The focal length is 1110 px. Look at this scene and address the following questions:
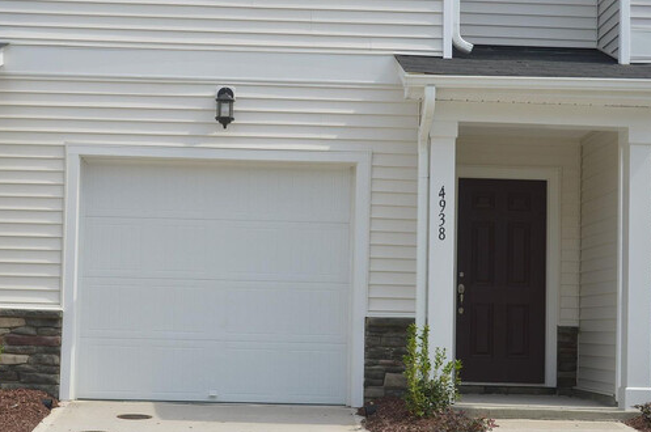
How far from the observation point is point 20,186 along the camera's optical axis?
413 inches

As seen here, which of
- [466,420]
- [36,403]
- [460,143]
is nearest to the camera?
[466,420]

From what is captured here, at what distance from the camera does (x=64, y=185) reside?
10494 millimetres

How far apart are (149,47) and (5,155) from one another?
5.64 feet

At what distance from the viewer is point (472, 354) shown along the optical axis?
12.0 m

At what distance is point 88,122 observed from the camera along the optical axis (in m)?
10.6

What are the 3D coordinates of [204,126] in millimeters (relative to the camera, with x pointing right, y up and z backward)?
(-1161, 864, -10639)

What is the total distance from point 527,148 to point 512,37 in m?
1.23

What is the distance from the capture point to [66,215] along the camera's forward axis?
10.5 meters

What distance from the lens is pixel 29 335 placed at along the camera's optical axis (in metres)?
10.4

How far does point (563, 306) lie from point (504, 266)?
0.75 meters

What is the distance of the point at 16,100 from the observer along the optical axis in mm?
10537

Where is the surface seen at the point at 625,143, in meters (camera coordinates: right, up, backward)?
(2.78, 0.67, -10.36)

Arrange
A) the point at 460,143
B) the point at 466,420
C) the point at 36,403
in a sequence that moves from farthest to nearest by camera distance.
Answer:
the point at 460,143 > the point at 36,403 > the point at 466,420

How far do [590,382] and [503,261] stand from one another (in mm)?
1590

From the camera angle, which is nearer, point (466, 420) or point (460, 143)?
point (466, 420)

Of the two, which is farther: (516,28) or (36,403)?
(516,28)

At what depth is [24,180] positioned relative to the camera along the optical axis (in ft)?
34.4

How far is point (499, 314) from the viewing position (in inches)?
473

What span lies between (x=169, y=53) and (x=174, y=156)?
101 centimetres

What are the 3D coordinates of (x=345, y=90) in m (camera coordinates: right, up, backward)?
(0.19, 1.21, -10.72)

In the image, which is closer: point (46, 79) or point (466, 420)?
point (466, 420)

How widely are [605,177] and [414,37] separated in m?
2.38
